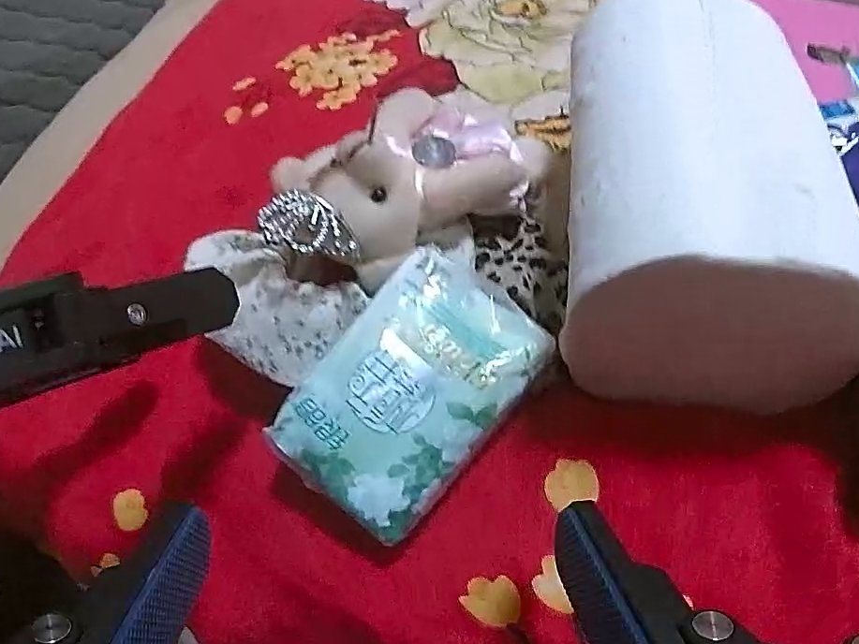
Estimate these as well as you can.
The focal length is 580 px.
[request] I'd like the real length of the green tissue pack @ (394,410), please. I need it in centimetres. Digits only.
[reply] 7.6
[request] What's the actual width across the green tissue pack @ (394,410) in centimetres? Digits only.
[reply] 5.1
